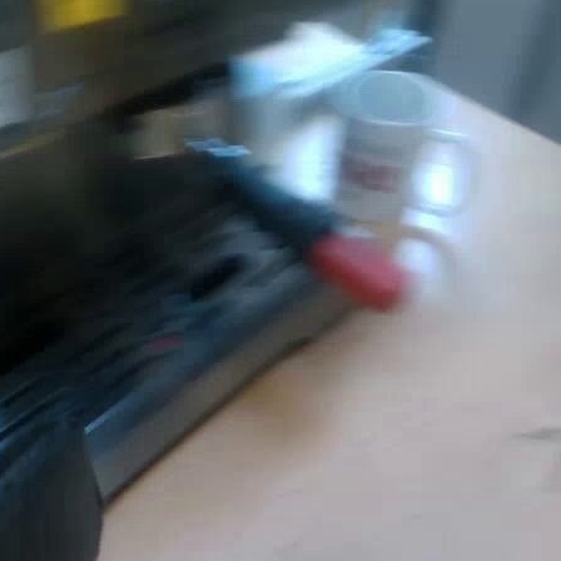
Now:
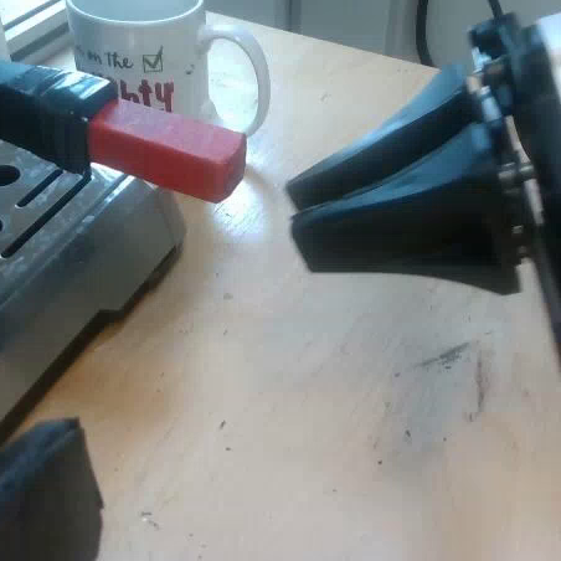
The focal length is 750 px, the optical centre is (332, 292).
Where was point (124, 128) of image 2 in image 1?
[358, 247]
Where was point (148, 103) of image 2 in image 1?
[379, 181]
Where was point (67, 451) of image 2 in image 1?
on the gripper
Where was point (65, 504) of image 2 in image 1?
on the gripper
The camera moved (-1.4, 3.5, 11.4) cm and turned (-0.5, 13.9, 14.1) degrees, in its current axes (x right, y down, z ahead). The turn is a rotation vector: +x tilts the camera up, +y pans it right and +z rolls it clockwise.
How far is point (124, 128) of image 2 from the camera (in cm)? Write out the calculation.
Same point in image 1: (358, 247)
Lens distortion: small
Without the rotation = (358, 247) rotated by (0.5, -13.9, -14.1) degrees = (163, 257)
Disparity in y = 257 - 128 = 129 px
Pixels from centre = 257 - 292 = -35 px
Depth = (focal length · move down - pixels from centre · move ahead) / disparity = (750 · 3.5 - (-35) · 11.4) / 129 = (2625 - (-399)) / 129 = 3024 / 129 = 23.4 cm
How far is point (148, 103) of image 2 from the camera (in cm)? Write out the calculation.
Same point in image 1: (379, 181)
Lens distortion: small
Without the rotation = (379, 181) rotated by (0.5, -13.9, -14.1) degrees = (167, 187)
Disparity in y = 187 - 103 = 84 px
Pixels from centre = 187 - 292 = -105 px
Depth = (focal length · move down - pixels from centre · move ahead) / disparity = (750 · 3.5 - (-105) · 11.4) / 84 = (2625 - (-1197)) / 84 = 3822 / 84 = 45.5 cm
